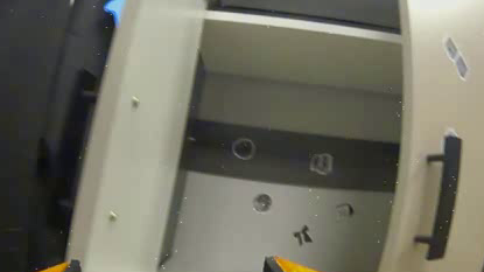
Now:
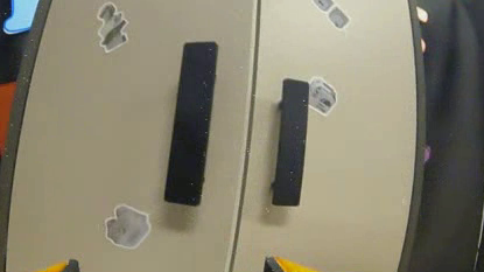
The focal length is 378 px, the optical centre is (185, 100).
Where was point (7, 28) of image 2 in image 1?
hidden
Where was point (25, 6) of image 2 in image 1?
hidden
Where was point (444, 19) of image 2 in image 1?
out of view
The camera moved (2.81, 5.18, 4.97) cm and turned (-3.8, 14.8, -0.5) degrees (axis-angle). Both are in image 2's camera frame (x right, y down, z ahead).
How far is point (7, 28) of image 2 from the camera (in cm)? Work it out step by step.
Match in image 1: hidden, so can't triangulate
Estimated depth ≈ 103.6 cm
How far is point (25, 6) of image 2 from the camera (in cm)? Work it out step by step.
Match in image 1: hidden, so can't triangulate
Estimated depth ≈ 105.4 cm
